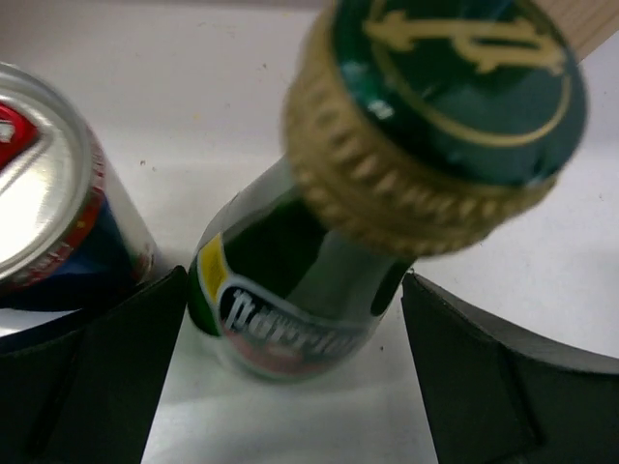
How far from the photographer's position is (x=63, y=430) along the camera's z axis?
7.6cm

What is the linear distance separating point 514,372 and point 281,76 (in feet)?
0.78

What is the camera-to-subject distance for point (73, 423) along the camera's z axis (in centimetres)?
7.9

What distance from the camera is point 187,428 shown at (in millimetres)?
182

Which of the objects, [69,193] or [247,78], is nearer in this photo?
[69,193]

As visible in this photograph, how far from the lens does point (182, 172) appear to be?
8.72 inches

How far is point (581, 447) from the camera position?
5.6 centimetres

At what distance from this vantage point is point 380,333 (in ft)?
0.71

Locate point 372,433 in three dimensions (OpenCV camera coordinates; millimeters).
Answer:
(34, 105, 199)

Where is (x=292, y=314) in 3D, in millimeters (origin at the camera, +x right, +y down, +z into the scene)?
(-4, 23, 110)

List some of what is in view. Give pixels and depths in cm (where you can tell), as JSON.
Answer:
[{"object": "slim blue-and-silver can", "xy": [58, 223], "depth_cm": 7.3}, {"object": "green glass bottle", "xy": [427, 126]}]

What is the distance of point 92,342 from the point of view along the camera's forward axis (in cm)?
8.5

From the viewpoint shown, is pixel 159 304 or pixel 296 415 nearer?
pixel 159 304

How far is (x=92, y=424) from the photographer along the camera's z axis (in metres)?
0.09

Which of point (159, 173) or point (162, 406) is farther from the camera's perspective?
point (159, 173)

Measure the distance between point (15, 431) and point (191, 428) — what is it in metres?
0.13

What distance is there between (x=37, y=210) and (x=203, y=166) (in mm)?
157

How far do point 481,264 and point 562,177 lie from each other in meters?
0.11
